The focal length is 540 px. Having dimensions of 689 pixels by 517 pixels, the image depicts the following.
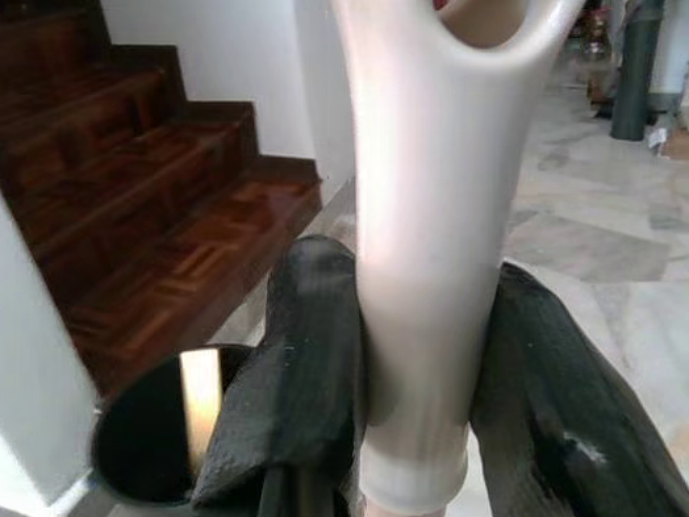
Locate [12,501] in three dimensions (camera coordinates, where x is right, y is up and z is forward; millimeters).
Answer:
(-514, -377, 876)

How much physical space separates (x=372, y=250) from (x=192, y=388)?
80.9 cm

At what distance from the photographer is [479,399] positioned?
0.271 ft

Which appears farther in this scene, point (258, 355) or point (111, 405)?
point (111, 405)

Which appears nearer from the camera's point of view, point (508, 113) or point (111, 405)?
point (508, 113)

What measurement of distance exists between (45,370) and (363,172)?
0.878 metres

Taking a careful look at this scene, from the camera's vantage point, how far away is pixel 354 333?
7.3cm

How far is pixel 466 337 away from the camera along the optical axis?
2.95 inches

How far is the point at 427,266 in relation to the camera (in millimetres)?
67

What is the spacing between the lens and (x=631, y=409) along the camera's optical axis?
0.062 meters

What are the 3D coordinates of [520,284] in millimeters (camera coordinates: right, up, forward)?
(27, -4, 82)

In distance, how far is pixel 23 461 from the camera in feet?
2.612

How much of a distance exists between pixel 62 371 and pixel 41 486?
170 mm

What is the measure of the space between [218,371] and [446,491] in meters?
0.762

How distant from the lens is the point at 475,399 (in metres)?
0.085

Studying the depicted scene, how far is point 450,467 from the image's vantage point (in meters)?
0.094

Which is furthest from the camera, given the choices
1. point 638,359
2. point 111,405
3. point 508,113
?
point 638,359

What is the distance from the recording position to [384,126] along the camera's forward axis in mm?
61

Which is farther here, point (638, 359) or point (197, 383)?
point (638, 359)

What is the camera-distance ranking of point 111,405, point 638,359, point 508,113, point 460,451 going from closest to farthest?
point 508,113 → point 460,451 → point 111,405 → point 638,359

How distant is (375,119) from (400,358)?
1.36 inches

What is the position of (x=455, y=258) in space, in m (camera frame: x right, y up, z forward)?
(0.014, 0.000, 0.067)
